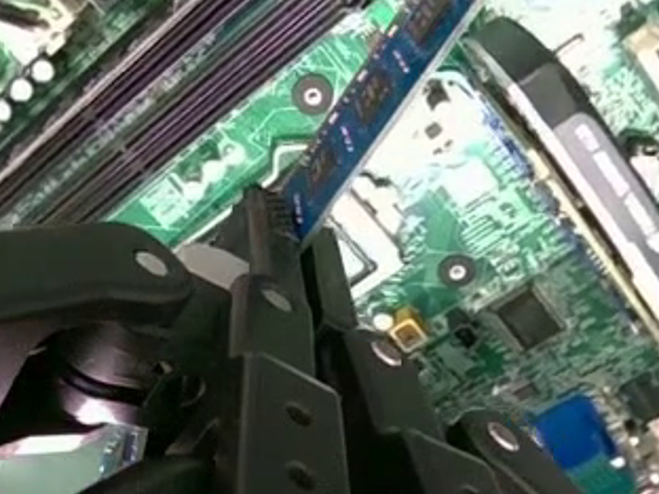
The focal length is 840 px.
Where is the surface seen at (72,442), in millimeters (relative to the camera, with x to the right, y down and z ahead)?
(-35, 26, 108)

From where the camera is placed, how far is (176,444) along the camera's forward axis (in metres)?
0.107

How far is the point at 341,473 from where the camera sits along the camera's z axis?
0.088 meters

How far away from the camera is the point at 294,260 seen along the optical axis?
14.7 cm

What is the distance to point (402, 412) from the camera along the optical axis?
11.7cm

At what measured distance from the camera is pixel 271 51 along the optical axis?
237mm

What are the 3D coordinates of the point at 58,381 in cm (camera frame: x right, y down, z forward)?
(-3.7, 1.8, 11.0)

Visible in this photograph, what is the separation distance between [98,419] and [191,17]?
0.483 ft

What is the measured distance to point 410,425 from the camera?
0.377ft

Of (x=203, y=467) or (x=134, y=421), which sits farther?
(x=134, y=421)

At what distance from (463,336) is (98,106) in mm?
140

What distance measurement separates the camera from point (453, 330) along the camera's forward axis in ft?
0.947

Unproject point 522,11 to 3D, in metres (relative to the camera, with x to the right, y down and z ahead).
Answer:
(0.052, -0.064, 0.242)

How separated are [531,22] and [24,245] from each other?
180mm

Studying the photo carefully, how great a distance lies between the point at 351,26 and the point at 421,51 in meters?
0.086

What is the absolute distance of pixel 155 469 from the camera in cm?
8.5

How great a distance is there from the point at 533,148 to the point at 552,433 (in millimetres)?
146

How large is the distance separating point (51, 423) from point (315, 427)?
0.038 meters

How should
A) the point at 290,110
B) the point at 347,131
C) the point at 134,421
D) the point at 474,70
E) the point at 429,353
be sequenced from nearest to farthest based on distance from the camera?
1. the point at 134,421
2. the point at 347,131
3. the point at 474,70
4. the point at 290,110
5. the point at 429,353

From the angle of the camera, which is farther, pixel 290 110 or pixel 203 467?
pixel 290 110

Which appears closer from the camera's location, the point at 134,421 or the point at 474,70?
the point at 134,421

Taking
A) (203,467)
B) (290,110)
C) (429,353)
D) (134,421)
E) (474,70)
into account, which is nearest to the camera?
(203,467)

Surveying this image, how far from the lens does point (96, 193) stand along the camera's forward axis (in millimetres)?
252
